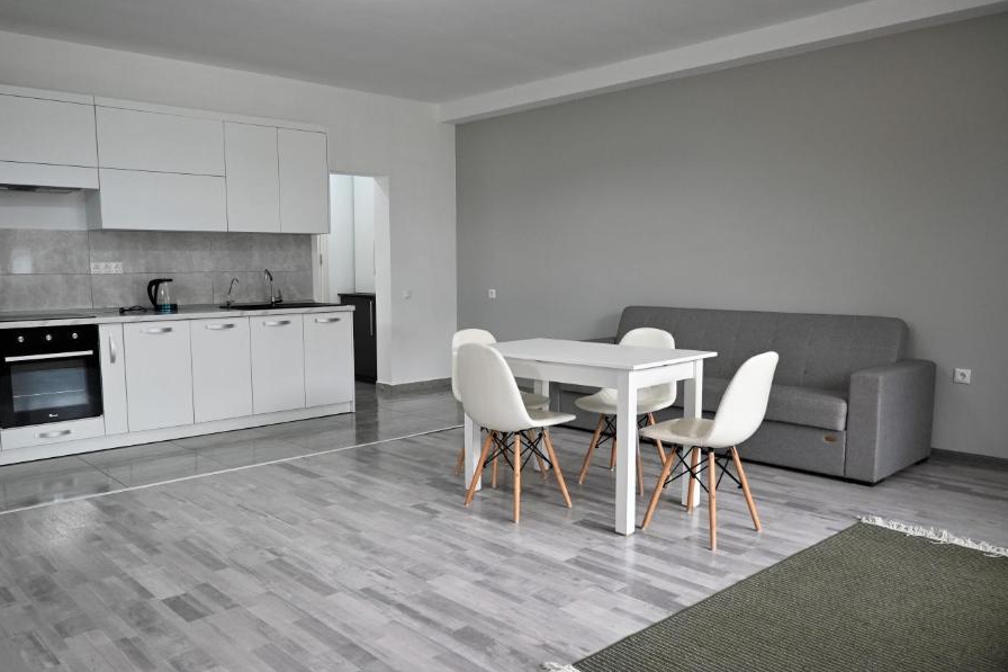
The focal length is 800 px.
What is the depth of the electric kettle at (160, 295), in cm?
589.5
